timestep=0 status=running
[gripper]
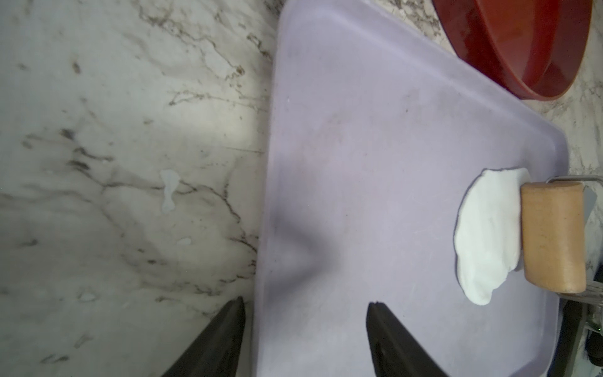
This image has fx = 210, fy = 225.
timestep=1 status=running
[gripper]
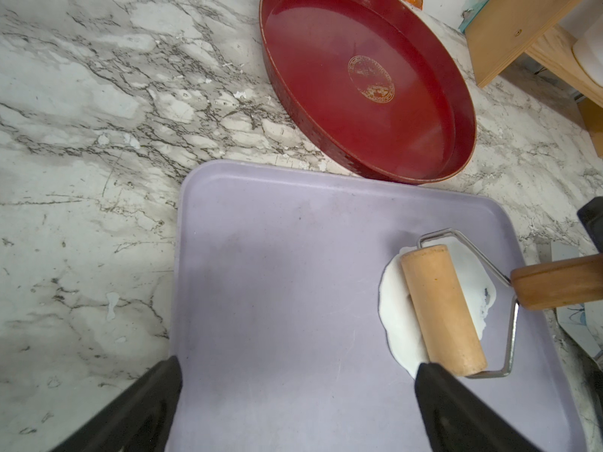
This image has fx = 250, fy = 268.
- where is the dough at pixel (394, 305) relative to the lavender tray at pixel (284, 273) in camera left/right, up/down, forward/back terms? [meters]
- right by 0.097 m / down by 0.032 m / forward by 0.027 m
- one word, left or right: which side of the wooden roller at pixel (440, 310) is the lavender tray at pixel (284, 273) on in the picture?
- left
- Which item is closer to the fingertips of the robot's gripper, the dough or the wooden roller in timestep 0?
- the dough
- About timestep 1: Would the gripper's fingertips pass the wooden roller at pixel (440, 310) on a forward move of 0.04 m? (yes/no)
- no
